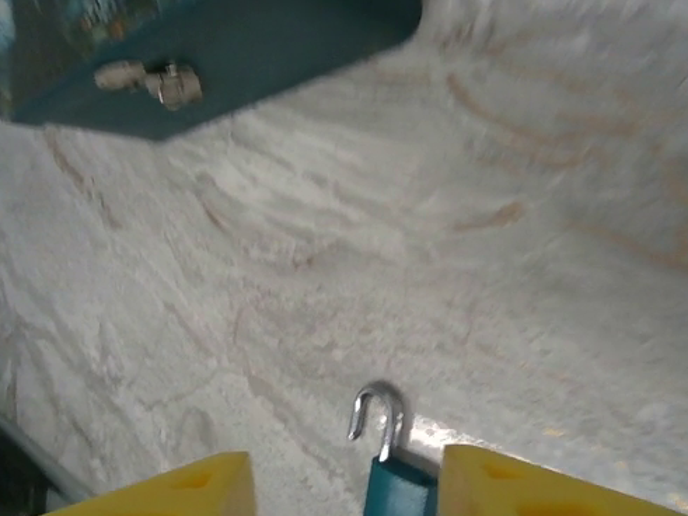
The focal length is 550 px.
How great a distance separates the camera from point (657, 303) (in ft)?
0.468

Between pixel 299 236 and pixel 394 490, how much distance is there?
0.335 feet

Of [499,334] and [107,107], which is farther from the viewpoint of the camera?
[107,107]

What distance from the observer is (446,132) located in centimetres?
18.2

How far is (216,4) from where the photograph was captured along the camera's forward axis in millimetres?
149

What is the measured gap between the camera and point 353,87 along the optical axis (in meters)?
0.206

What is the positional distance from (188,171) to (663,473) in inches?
9.01

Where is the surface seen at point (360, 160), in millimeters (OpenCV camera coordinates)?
(6, -36, 204)

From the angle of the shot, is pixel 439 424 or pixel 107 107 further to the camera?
pixel 107 107

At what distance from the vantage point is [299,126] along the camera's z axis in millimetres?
223

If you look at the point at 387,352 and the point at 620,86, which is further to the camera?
the point at 387,352

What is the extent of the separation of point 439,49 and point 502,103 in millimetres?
31

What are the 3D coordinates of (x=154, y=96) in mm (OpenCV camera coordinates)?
(-74, -63, 213)

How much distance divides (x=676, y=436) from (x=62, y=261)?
0.350 m

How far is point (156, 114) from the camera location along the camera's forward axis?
236mm

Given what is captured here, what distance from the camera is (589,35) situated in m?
0.154

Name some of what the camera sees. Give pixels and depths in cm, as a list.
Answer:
- padlock [398,495]: 18.1 cm

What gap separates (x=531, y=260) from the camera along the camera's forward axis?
0.164 metres
